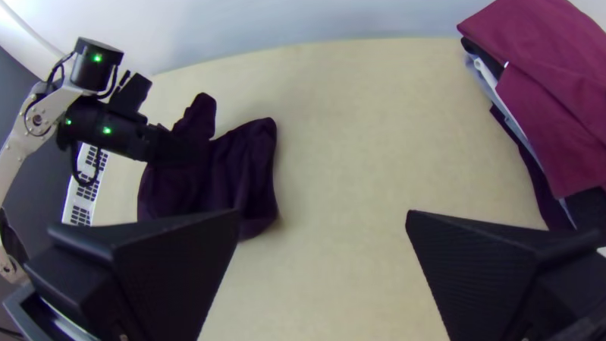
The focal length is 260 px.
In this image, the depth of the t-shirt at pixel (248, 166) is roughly 378 millimeters.
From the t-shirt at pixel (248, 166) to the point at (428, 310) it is 307 millimeters.
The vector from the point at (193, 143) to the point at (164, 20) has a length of 420 millimeters.
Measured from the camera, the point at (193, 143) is 320 millimeters away.
